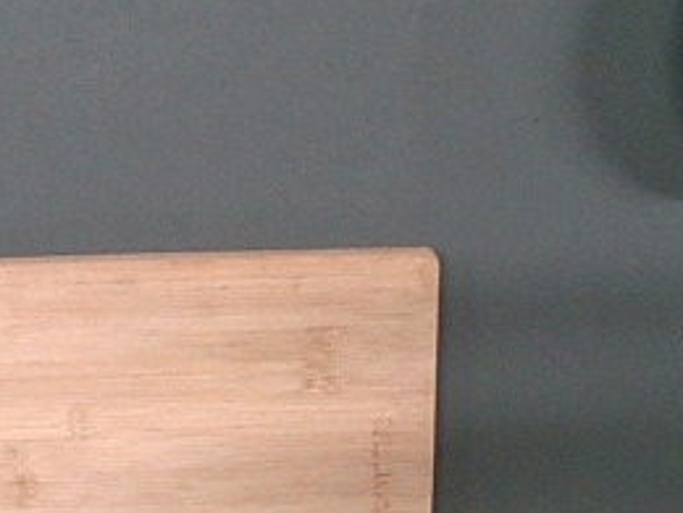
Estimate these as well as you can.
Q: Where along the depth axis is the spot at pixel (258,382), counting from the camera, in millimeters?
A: 505mm
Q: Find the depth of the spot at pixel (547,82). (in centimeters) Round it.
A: 50cm
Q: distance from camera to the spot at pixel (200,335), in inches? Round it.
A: 20in
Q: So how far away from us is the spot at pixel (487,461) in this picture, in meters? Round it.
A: 0.54m
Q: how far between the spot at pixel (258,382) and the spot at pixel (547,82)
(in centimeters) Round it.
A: 20cm
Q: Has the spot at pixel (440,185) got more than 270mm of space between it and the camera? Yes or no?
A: Yes
